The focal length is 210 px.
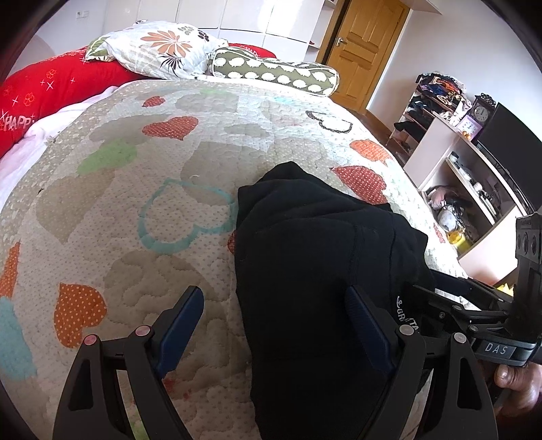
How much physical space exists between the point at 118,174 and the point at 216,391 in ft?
0.869

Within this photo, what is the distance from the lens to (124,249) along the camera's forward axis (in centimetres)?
15.8

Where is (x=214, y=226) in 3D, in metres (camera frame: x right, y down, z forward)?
(-0.056, -0.004, 0.196)

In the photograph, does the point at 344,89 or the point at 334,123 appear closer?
the point at 334,123

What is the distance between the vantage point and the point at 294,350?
0.347 feet

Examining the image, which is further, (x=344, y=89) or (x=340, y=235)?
(x=344, y=89)

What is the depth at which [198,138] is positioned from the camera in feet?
0.947

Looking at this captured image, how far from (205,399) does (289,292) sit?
0.334 feet

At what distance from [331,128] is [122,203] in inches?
16.68

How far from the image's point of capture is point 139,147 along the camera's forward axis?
25.0cm

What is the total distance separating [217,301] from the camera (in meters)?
0.154

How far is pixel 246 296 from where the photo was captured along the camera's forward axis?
0.137 metres

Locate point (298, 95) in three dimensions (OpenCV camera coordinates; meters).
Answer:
(0.082, -0.427, 0.559)

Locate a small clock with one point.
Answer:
(481, 113)

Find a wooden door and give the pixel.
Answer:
[362,44]

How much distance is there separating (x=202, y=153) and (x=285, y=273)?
0.219 metres

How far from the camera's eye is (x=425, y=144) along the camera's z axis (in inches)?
54.50

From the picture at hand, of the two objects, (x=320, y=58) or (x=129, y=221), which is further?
(x=320, y=58)

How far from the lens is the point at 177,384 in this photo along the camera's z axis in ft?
0.351
